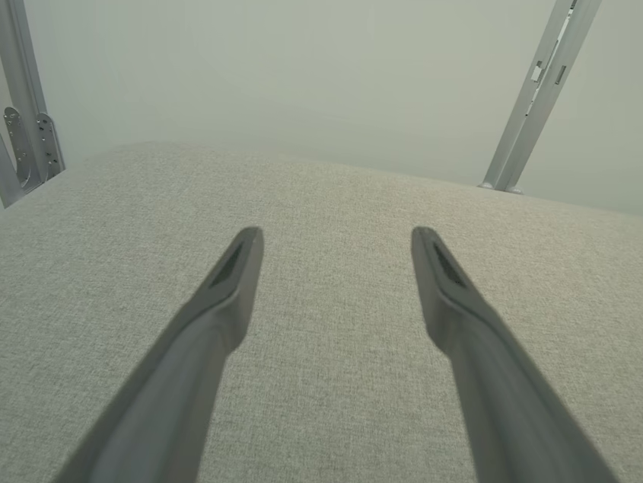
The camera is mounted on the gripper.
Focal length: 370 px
point (514, 238) depth (from camera): 367 mm.
distant one of point (402, 334), point (262, 113): Point (262, 113).
direct distance point (479, 236)–point (402, 334): 160 mm.
sensor-to-point (26, 113) distance: 734 mm.
range to point (479, 236): 360 mm.
